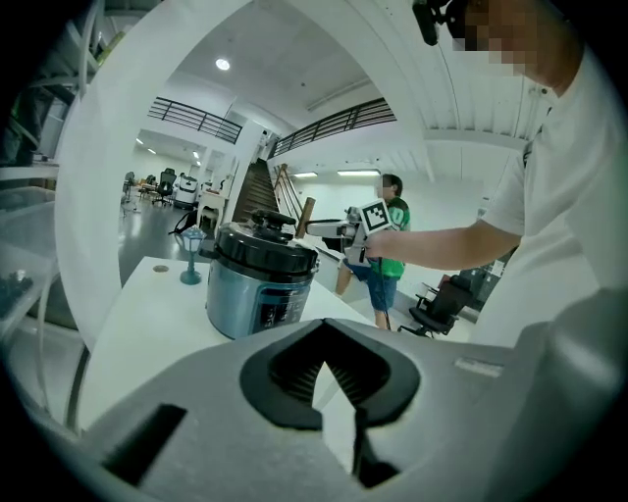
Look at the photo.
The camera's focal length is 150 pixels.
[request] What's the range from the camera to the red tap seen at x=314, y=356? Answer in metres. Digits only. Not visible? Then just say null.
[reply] null
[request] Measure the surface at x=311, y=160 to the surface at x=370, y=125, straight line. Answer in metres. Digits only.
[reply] 2.08
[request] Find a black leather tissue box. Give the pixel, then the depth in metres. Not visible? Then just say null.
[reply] null
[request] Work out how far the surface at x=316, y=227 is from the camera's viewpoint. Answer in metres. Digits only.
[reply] 0.33
